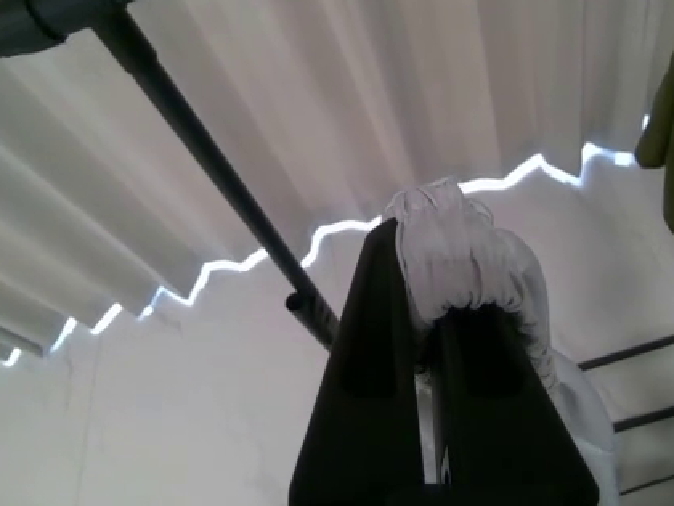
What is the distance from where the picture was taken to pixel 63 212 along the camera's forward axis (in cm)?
133.2

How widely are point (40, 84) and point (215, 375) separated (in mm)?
845

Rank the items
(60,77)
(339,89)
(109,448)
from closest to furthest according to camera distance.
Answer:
(60,77) < (339,89) < (109,448)

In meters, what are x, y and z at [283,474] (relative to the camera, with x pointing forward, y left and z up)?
(1.277, 0.127, -0.539)

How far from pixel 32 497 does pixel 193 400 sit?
1.679 ft

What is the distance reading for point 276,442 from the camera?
132.8cm

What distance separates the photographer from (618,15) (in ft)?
3.660

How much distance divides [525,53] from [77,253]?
4.142ft

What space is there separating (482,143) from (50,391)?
1.492m

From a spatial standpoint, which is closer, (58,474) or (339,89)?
(339,89)

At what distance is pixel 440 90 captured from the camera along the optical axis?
1.251 metres

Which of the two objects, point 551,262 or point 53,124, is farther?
point 551,262

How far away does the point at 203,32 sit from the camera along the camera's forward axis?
1056 millimetres

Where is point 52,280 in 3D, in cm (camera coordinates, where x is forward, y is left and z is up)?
(153.1, 81.2, -7.8)

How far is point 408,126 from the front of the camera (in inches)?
51.58

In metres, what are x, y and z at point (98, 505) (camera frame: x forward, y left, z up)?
(1.395, 0.620, -0.660)

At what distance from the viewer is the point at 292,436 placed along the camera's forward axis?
1318 millimetres

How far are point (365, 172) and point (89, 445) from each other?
3.580 ft

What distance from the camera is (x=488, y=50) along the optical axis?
3.797 ft

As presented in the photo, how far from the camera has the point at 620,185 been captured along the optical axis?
54.52 inches

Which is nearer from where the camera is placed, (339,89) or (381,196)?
(339,89)

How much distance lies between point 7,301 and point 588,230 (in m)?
1.652

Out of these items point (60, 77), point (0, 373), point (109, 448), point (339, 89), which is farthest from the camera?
point (0, 373)
